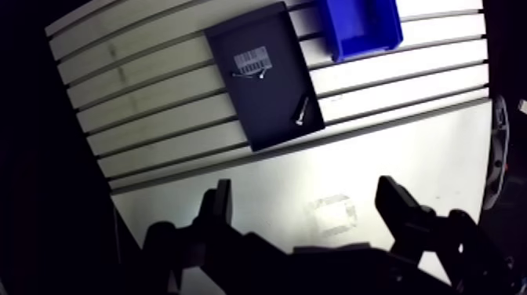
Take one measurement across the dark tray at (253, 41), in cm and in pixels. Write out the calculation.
True span ≈ 12.9 cm
Edges: (228, 91), (305, 63)
Span in the image = √((305 − 228)² + (91 − 63)²) = 82 px
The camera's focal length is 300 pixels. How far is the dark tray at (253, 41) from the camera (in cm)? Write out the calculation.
Depth = focal length × true span / span in the image = 300 × 12.9 / 82 = 47.2 cm
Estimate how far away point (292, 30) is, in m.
0.422
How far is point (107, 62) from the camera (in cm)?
45.5
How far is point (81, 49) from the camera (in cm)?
45.2
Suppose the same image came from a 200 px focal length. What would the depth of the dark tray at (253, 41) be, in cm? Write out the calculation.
Depth = focal length × true span / span in the image = 200 × 12.9 / 82 = 31.5 cm
